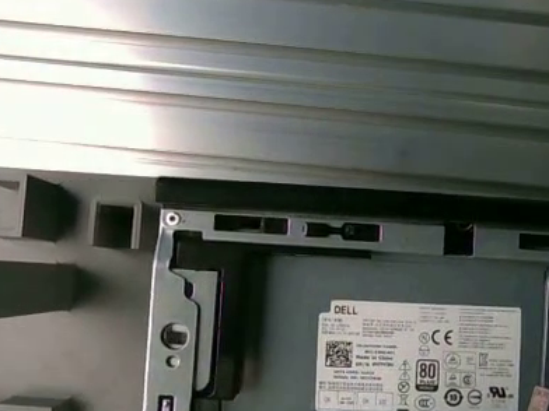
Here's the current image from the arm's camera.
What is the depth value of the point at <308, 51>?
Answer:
15.1 inches
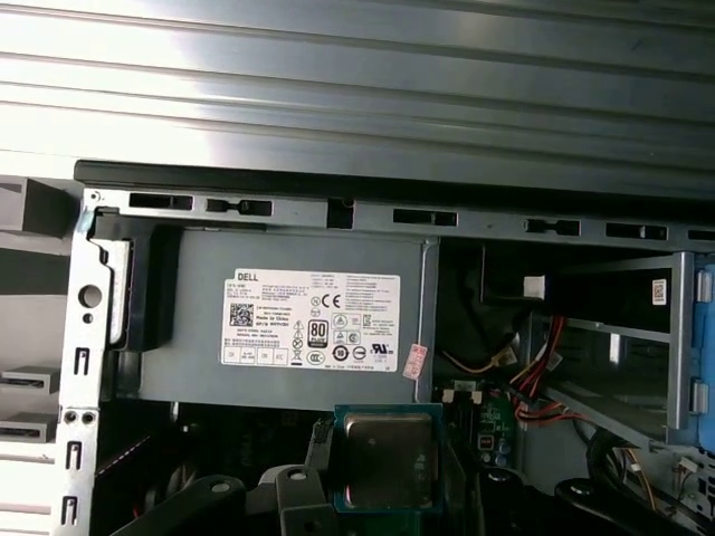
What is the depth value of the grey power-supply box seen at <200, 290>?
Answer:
7.6 inches
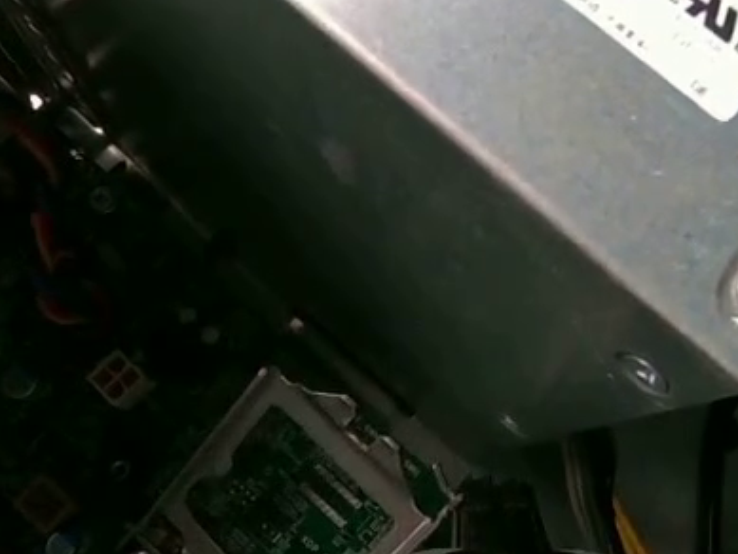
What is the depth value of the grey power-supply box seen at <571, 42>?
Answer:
2.7 inches
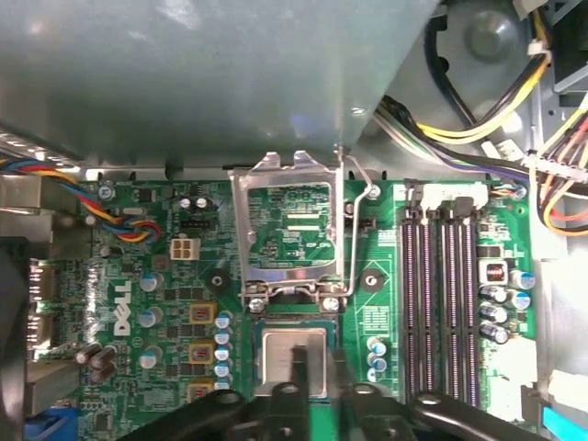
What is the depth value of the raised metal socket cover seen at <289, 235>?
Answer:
7.1 inches
